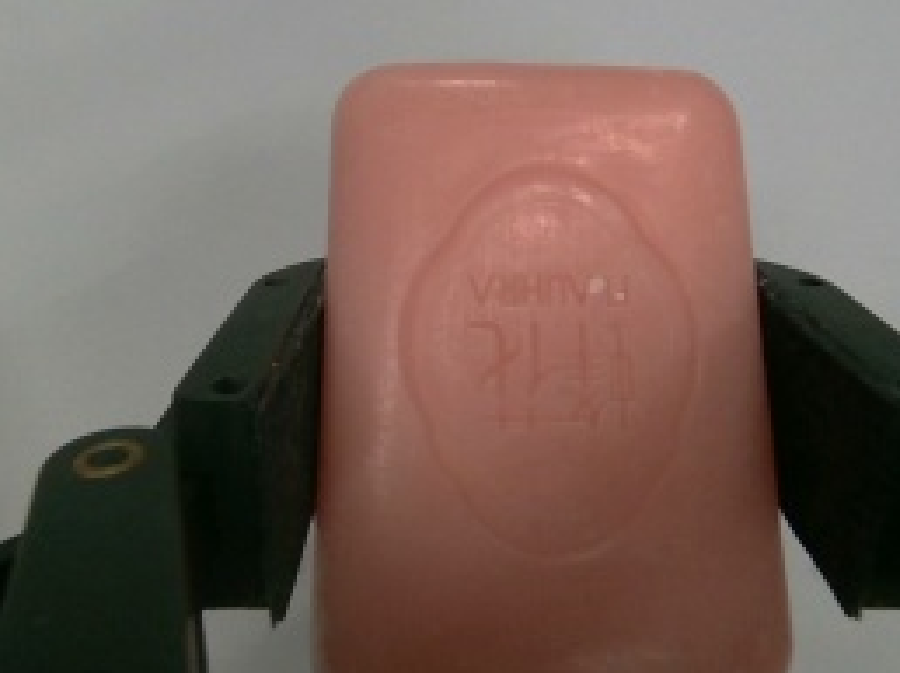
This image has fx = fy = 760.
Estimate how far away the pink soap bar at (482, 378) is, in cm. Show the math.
Actual size: about 4.7 cm
Edges: (326, 378), (762, 378)
Size in pixels = 762 - 326 = 436 px
Depth = focal length * actual size / size in pixels = 760 * 4.7 / 436 = 8.2 cm
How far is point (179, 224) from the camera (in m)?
0.157
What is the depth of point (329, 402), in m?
0.081
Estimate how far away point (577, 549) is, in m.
0.076
